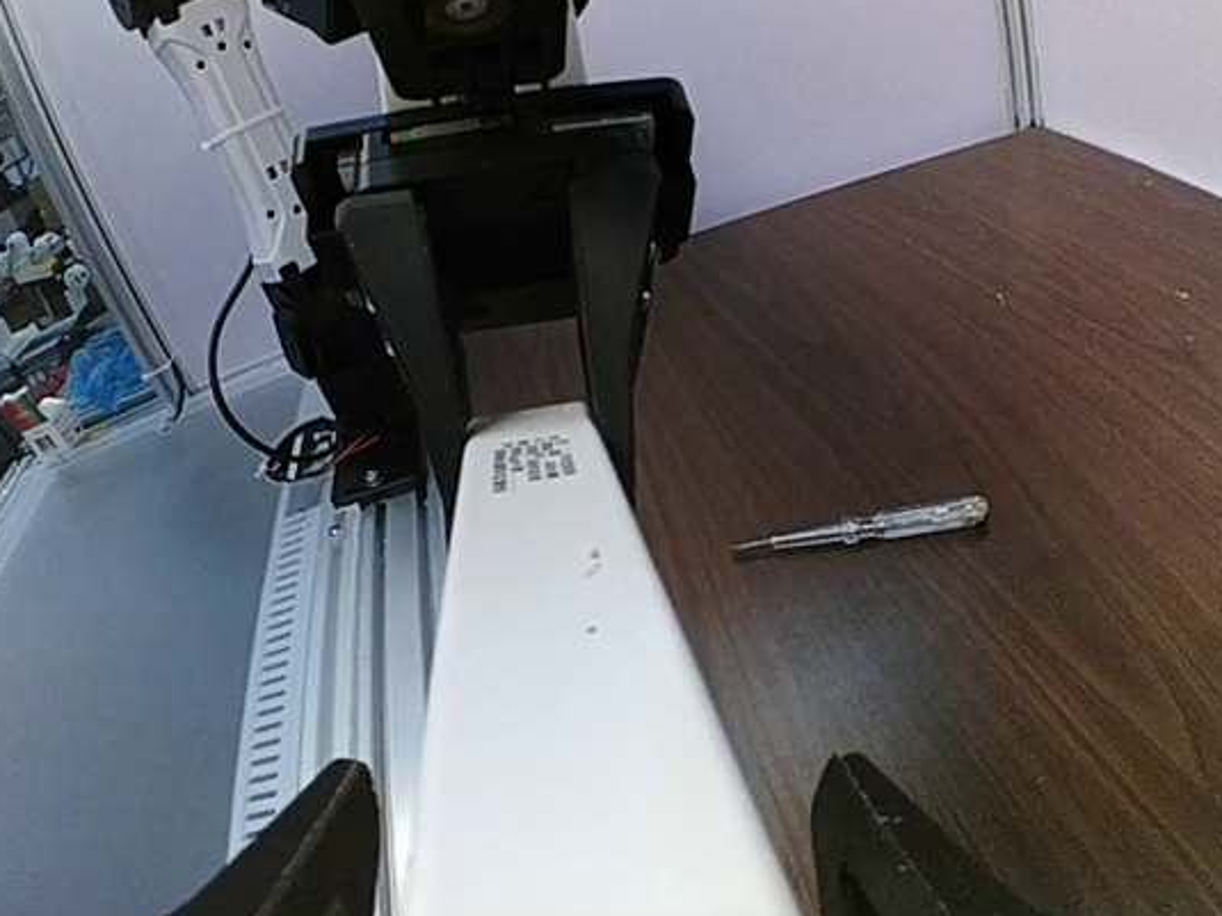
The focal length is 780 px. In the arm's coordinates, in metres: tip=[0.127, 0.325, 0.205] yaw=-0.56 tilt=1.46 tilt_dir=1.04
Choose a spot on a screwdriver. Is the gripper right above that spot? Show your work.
Screwdriver: at (967, 512)
Going straight down, the gripper lands at: (597, 803)
Gap right in the picture ≈ 0.139 m
Gap up in the picture ≈ 0.213 m
Picture right, in the arm's axes = (cos(yaw), sin(yaw)) = (cos(-0.56), sin(-0.56)) = (0.847, -0.531)
Picture up, in the arm's axes = (-sin(yaw), cos(yaw)) = (0.531, 0.847)
Move = gap right * picture right + gap up * picture up = 0.139 * (0.847, -0.531) + 0.213 * (0.531, 0.847) = (0.231, 0.107) m
Target = tip + move = (0.127, 0.325) + (0.231, 0.107) = (0.358, 0.432) m
Length of the move = sqrt(0.231^2 + 0.107^2) = 0.255 m
Lined up (within 0.02 m)? 0.255 >= 0.02, so no
